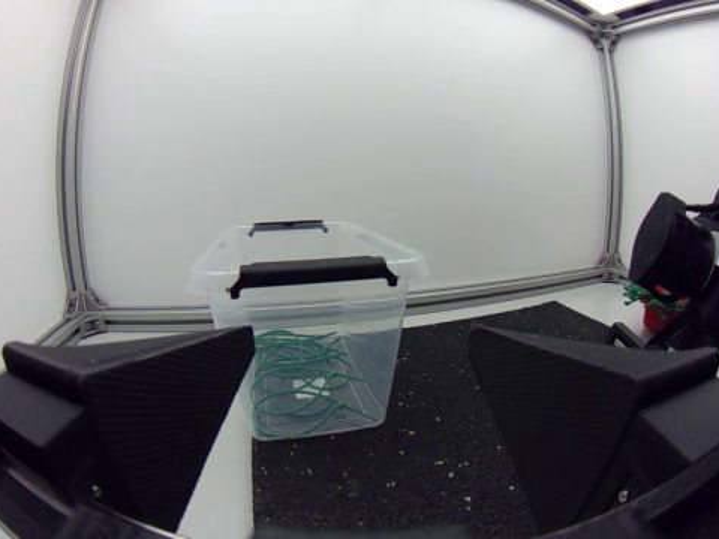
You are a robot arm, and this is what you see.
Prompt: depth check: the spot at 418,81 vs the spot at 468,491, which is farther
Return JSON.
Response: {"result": "spot at 418,81"}

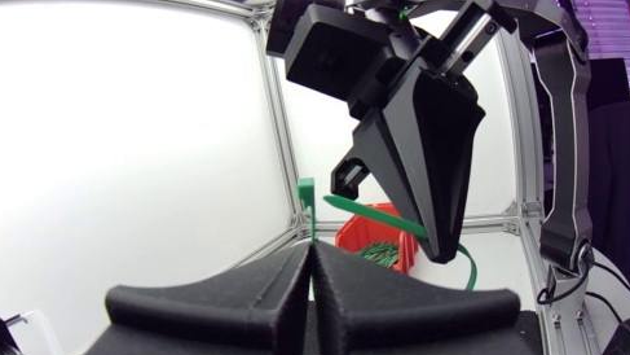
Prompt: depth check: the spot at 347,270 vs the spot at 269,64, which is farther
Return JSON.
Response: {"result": "spot at 269,64"}

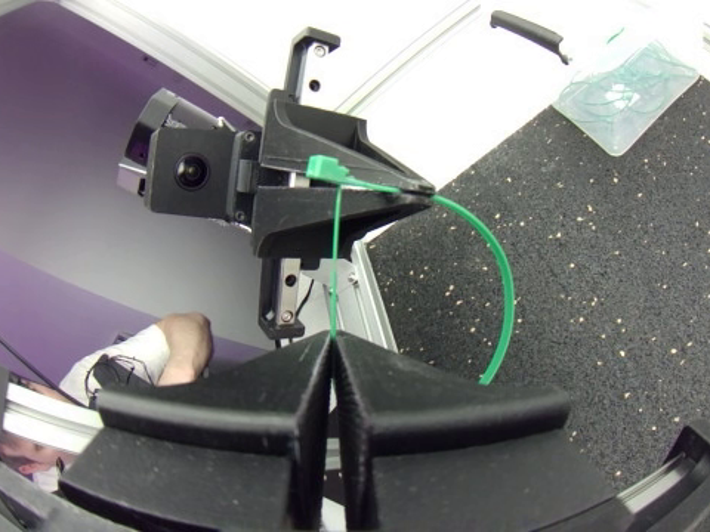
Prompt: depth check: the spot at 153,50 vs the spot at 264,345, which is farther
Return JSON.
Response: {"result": "spot at 264,345"}

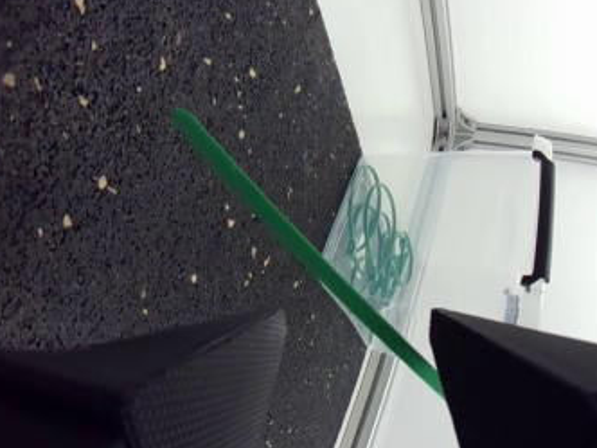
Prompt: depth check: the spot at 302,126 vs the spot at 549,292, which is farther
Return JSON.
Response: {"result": "spot at 549,292"}

